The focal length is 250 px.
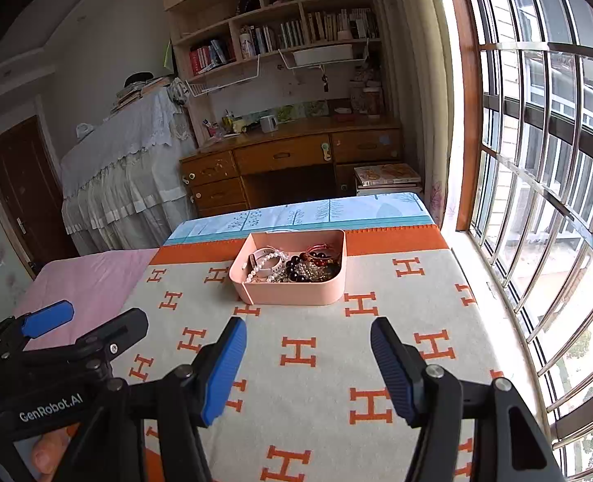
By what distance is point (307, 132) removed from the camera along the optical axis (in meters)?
1.111

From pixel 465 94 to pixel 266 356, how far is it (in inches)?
38.74

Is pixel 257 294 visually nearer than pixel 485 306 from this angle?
Yes

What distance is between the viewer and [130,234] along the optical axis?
148.0 cm

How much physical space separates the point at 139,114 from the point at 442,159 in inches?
65.57

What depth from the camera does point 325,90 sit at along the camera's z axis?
1166 millimetres

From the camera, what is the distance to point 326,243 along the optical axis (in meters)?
0.444

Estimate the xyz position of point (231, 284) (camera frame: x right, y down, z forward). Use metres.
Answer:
(-0.118, 0.077, 0.438)

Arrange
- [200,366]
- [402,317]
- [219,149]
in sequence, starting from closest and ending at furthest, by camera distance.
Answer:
[200,366]
[402,317]
[219,149]

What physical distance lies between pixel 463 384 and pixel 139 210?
1.694 m

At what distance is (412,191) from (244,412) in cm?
94.4

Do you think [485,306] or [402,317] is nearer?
[402,317]

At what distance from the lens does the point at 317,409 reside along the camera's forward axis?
231mm

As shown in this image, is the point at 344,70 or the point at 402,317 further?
the point at 344,70

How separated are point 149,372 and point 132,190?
1381 millimetres

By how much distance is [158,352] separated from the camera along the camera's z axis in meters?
0.335

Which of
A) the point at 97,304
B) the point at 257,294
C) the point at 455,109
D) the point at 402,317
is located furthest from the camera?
the point at 97,304

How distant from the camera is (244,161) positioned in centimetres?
124.5

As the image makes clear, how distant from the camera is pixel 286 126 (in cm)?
135.4

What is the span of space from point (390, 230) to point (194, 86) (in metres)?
1.489

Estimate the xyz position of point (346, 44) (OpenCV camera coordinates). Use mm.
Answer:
(238, -1012, 978)

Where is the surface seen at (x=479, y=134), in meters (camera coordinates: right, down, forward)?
(0.673, -0.414, 0.693)

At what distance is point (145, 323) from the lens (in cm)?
12.7
